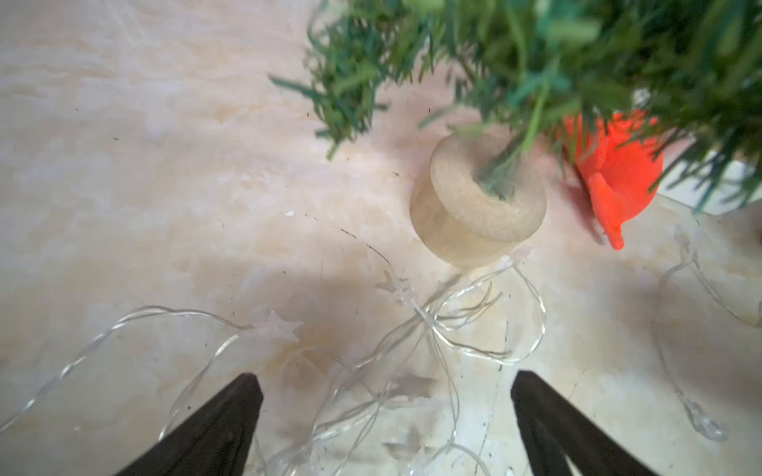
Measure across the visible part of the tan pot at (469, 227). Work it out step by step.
True size: about 8.8 cm
Edge pixels: (436, 147), (511, 249)
Size in pixels = sqrt((511 - 436)^2 + (249 - 147)^2) = 127 px
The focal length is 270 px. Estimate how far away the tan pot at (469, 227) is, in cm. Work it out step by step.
Distance from the camera = focal length * true size / size in pixels = 270 * 8.8 / 127 = 18.7 cm
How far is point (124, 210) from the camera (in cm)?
18.5
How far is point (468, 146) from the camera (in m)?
0.208
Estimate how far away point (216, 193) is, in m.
0.204
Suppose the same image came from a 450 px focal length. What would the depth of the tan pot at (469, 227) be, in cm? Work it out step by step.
Distance from the camera = focal length * true size / size in pixels = 450 * 8.8 / 127 = 31.2 cm
